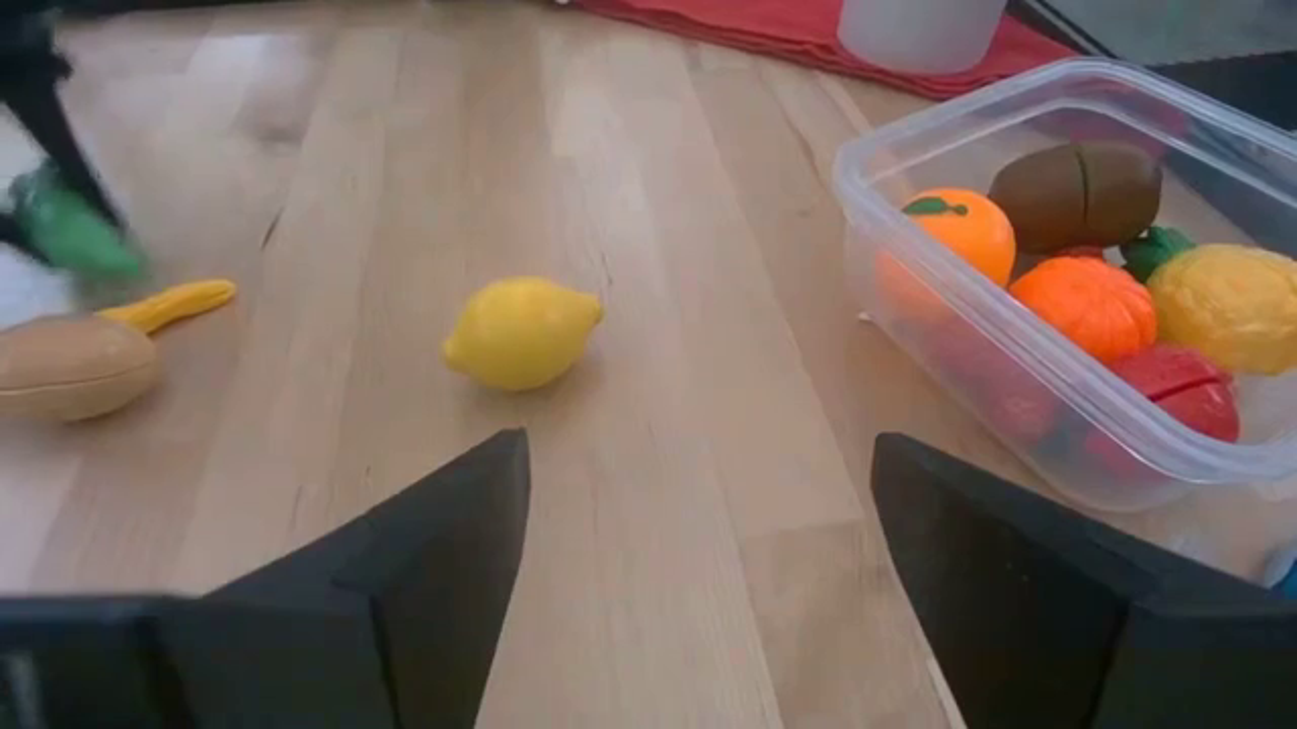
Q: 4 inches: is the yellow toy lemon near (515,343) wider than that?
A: no
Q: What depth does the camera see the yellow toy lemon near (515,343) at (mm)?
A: approximately 243 millimetres
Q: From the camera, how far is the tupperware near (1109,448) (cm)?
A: approximately 20.0 centimetres
